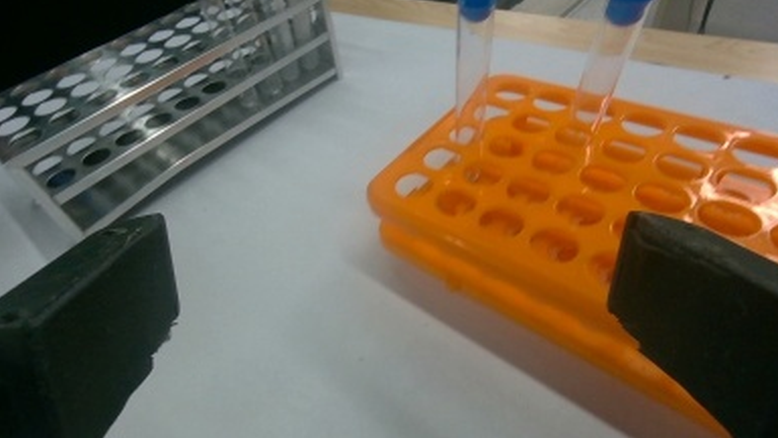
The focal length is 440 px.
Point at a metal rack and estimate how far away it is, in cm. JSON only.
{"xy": [88, 124], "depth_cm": 25.3}
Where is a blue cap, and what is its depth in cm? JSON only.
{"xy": [618, 13], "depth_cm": 15.4}
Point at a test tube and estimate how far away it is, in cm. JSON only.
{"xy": [479, 39], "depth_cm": 17.6}
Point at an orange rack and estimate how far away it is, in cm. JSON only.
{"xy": [501, 207], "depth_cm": 18.5}
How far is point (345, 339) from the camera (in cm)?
21.1
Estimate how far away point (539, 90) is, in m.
0.239
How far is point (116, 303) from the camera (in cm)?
6.8
